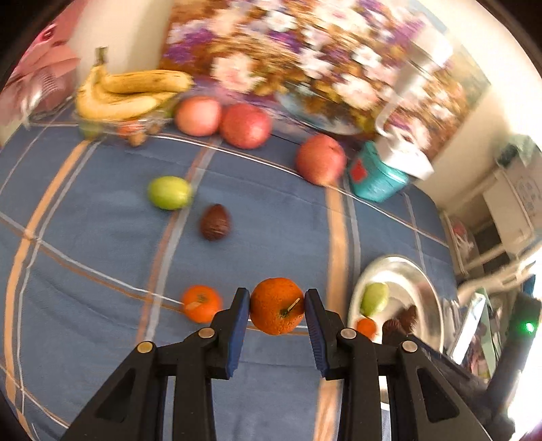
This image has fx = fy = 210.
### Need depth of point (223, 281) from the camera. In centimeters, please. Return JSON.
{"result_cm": 20.5}

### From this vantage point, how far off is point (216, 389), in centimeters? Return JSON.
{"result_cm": 15.5}

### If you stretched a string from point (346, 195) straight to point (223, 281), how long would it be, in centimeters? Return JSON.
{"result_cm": 24.1}

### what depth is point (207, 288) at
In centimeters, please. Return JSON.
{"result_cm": 17.6}

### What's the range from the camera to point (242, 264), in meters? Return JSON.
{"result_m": 0.220}

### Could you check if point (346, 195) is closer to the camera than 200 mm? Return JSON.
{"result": false}

